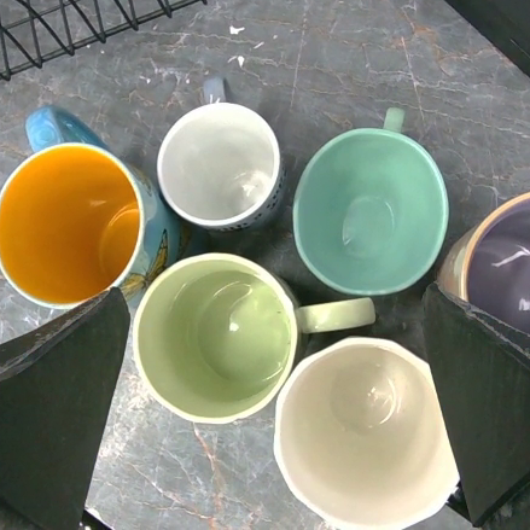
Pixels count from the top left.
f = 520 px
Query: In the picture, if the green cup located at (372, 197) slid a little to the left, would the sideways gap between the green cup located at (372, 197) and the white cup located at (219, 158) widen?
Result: no
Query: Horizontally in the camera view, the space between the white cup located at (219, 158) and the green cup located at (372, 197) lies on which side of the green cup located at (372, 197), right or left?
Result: left
